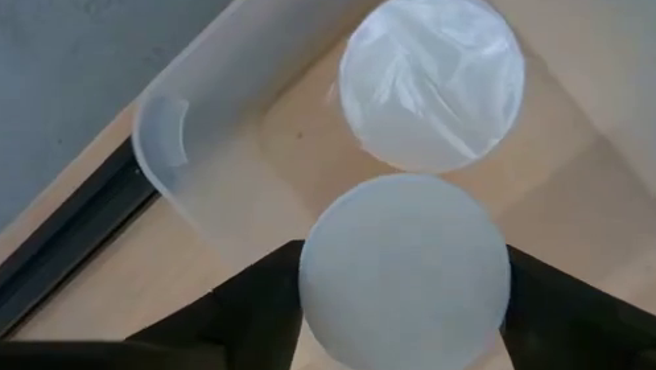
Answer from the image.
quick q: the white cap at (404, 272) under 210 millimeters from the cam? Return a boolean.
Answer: True
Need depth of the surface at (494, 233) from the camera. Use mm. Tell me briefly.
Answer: It's 87 millimeters away.
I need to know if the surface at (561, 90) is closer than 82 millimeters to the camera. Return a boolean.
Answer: False
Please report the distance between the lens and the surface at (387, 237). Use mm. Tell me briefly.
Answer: 90 millimeters from the camera.
